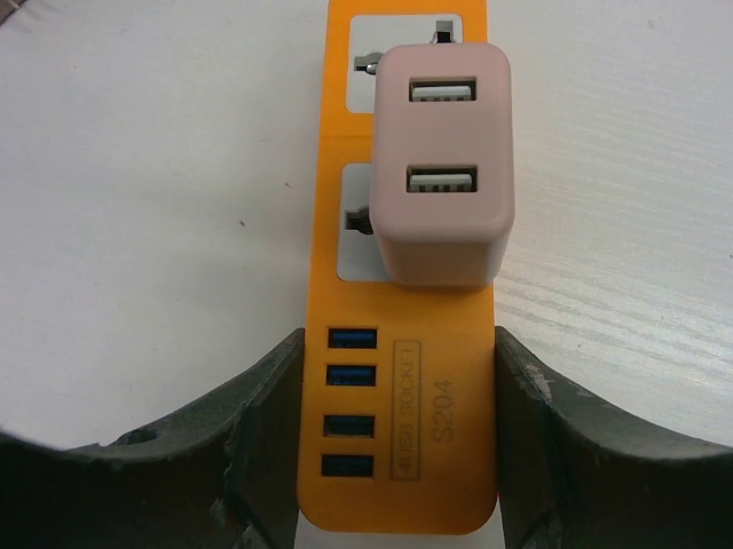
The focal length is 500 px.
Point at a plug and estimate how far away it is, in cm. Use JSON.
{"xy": [441, 193], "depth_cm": 8.6}
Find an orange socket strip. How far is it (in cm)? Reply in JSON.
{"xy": [397, 468], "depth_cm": 11.8}
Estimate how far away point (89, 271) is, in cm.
17.2
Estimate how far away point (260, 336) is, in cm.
16.1
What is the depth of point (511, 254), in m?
0.161
